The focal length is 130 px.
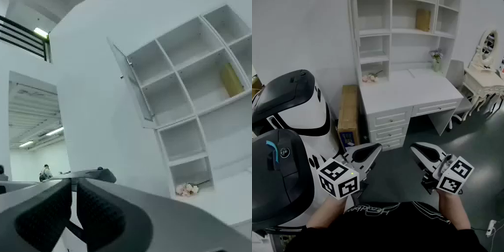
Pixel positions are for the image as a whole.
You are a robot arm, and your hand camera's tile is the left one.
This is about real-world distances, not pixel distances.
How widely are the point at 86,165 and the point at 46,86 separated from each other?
1.329 meters

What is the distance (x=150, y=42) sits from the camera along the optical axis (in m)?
0.999

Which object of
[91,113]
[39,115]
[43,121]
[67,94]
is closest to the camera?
[91,113]

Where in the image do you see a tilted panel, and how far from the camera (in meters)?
(131,80), 0.845 meters

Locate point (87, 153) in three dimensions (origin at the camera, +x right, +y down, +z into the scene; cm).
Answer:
(-44.0, 34.2, 152.7)

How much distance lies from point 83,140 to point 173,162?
3.388 feet

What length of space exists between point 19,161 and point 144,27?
6.448 metres

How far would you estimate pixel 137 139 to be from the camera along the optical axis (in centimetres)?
131.9

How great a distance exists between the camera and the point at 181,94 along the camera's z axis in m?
1.153

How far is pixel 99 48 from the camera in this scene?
1510mm

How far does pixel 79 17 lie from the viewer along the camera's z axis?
1.683m

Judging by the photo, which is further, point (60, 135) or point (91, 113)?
point (60, 135)

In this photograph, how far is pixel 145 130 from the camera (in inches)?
50.89

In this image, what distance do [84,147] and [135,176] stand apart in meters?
0.668

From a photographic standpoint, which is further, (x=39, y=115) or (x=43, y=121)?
(x=43, y=121)

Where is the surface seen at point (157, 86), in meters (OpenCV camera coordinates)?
(0.264, -0.316, 1.094)

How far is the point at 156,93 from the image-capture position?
1.231 metres

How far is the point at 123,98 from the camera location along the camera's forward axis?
138.0cm
